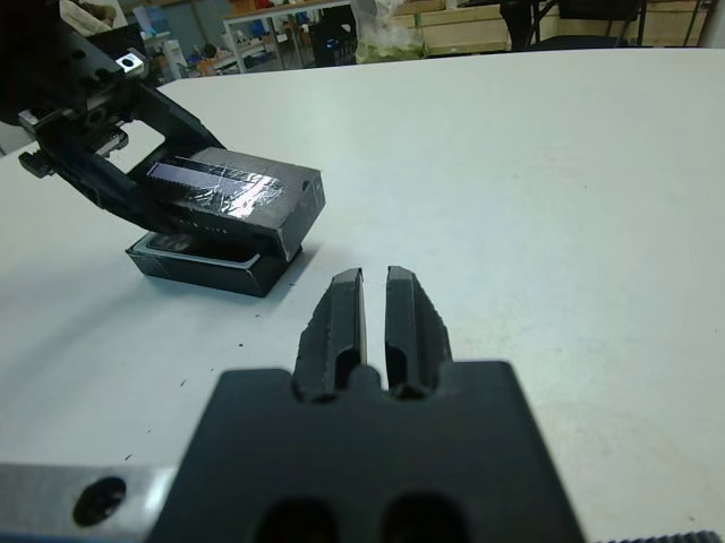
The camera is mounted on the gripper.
> The spot at (x=8, y=329) — depth?
8.5 inches
> Check if the spot at (x=676, y=266) is closer to camera than the spot at (x=446, y=208).
yes
> does the camera sit more than 30 inches from the spot at (x=210, y=110)
no
> Say the depth of the spot at (x=73, y=286).
9.5 inches
> If you measured straight from the spot at (x=68, y=130) to the spot at (x=210, y=110) with a ruler, what would you get?
17.3 inches
> What's the distance from my viewpoint to the spot at (x=520, y=221)?
8.5 inches
